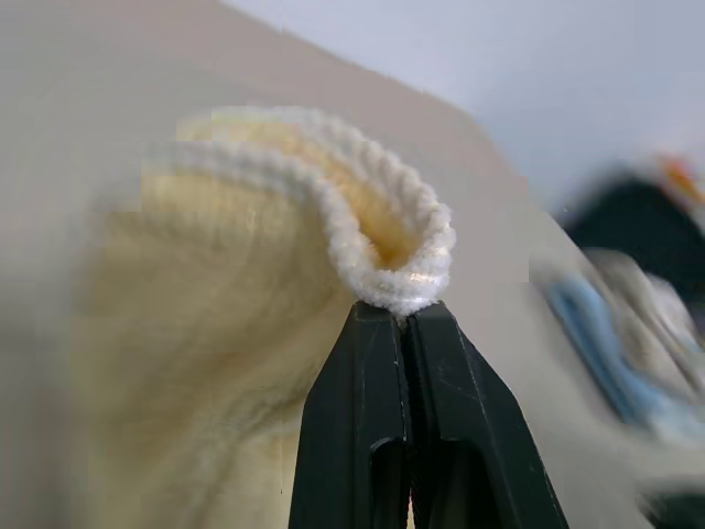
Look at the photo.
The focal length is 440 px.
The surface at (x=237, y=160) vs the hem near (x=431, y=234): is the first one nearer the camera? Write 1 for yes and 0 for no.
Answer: 0
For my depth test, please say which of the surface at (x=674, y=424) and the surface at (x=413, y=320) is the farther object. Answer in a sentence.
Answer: Given the surface at (x=674, y=424) and the surface at (x=413, y=320), the farther one from the lens is the surface at (x=674, y=424).
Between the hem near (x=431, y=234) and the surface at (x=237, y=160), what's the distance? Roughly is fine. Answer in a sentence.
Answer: A string stretched from the hem near (x=431, y=234) to the surface at (x=237, y=160) would measure 6 centimetres.
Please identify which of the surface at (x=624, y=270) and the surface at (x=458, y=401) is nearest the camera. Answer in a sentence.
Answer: Comparing the surface at (x=624, y=270) with the surface at (x=458, y=401), the nearer to the camera is the surface at (x=458, y=401).
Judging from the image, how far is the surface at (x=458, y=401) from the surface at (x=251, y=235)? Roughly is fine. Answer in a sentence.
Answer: The segment joining the surface at (x=458, y=401) and the surface at (x=251, y=235) has a length of 7 centimetres.
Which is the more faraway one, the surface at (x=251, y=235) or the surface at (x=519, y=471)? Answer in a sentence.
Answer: Of the surface at (x=251, y=235) and the surface at (x=519, y=471), the more distant from the viewpoint is the surface at (x=251, y=235).
